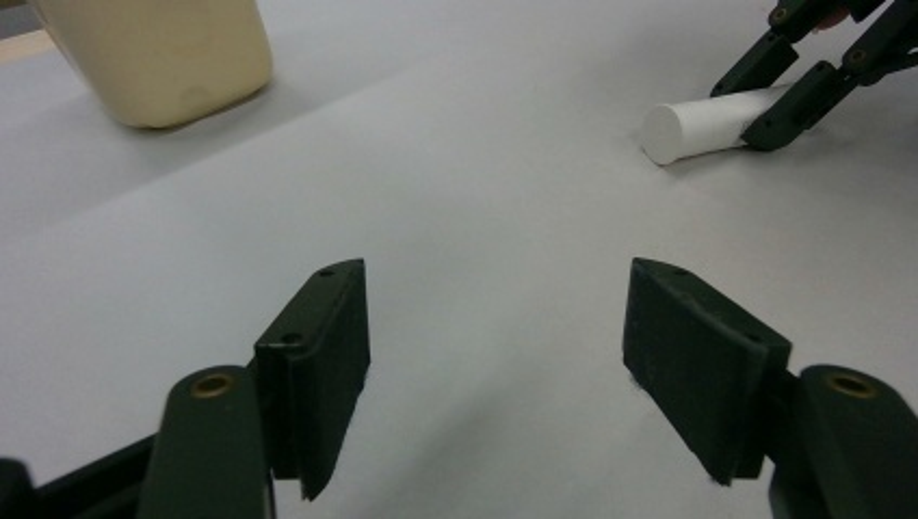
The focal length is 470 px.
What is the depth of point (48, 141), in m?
0.23
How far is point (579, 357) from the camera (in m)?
0.15
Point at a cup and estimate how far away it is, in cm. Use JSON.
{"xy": [169, 57], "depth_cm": 20.9}
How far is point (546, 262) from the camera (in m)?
0.18
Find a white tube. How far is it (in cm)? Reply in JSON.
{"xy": [700, 126], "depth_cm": 20.8}
